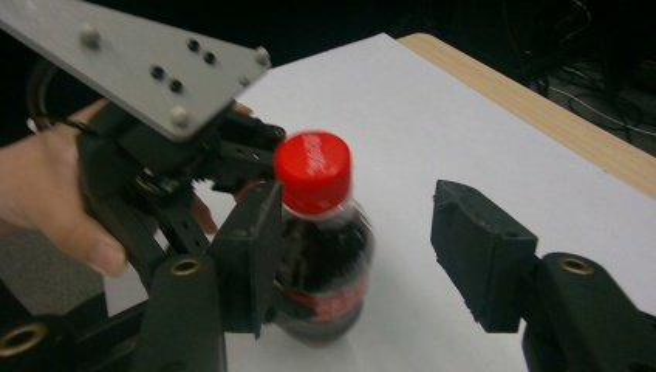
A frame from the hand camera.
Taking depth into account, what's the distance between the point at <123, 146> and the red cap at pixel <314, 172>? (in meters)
Going straight from the point at <123, 146> to the red cap at pixel <314, 172> covers 0.079 meters.
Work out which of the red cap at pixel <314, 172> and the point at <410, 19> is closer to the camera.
Between the red cap at pixel <314, 172> and the point at <410, 19>, the lens is nearest to the red cap at pixel <314, 172>.
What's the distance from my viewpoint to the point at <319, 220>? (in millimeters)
The point at <319, 220> sits 138 millimeters from the camera.
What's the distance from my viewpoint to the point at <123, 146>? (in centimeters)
The point at <123, 146> sits 13.5 centimeters from the camera.
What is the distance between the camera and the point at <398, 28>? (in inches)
The point at <398, 28> is at a depth of 59.8 inches.
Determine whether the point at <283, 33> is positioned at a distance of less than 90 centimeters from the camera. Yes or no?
no
